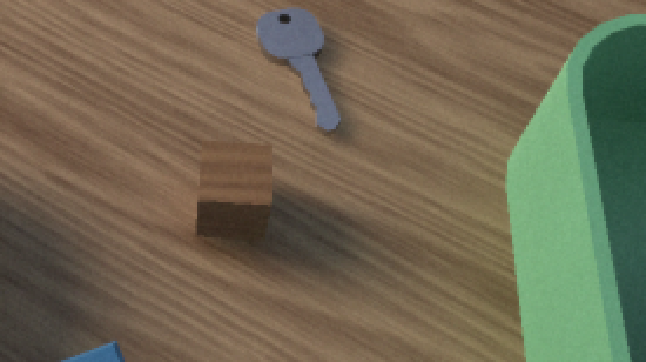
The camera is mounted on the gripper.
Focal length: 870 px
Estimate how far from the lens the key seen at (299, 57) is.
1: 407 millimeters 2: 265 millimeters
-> 2
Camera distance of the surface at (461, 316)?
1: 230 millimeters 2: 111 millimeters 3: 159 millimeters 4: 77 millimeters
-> 1
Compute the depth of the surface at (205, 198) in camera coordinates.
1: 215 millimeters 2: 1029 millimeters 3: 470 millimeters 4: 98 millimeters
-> 1
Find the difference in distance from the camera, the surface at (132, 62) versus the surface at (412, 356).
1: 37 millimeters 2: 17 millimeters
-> 1
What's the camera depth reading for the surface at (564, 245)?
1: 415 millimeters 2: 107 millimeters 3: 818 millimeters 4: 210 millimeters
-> 4
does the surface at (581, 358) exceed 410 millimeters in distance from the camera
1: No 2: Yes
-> 1
